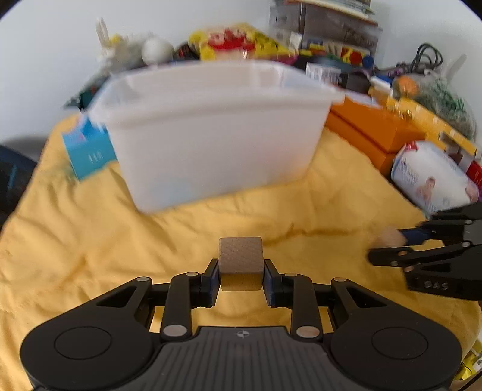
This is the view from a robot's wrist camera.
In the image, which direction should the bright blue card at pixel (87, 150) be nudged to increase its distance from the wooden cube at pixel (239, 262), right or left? Left
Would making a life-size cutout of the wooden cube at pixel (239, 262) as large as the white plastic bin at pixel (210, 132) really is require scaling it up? Yes
